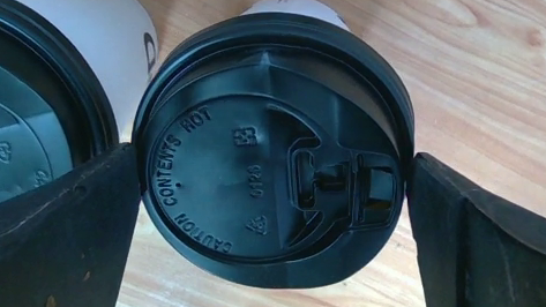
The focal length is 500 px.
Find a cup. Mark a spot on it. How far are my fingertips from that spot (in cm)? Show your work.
Where the fingertips would meet: at (273, 157), depth ≈ 14.9 cm
Cup: at (275, 120), depth ≈ 13.0 cm
Forward = object depth − fingertip depth = 13.0 − 14.9 = -1.9 cm
Right of the fingertips ≈ 0.1 cm
Down from the fingertips ≈ -1.2 cm
Total distance = √(forward² + right² + down²) = √((-1.9)² + 0.1² + (-1.2)²) = 2.2 cm
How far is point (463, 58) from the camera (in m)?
0.252
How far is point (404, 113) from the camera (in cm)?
14.0
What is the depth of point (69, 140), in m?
0.143
